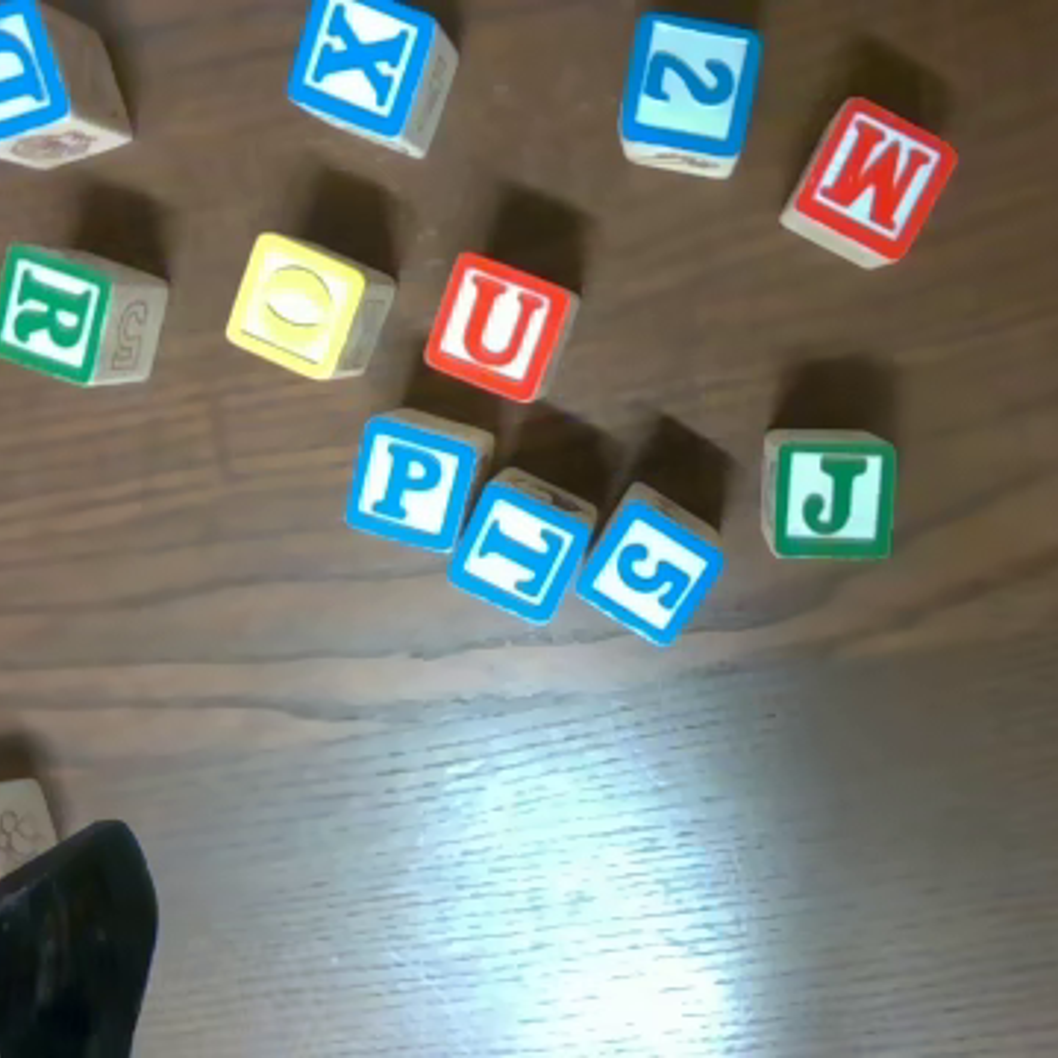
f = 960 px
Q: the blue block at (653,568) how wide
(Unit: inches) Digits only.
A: 1.2
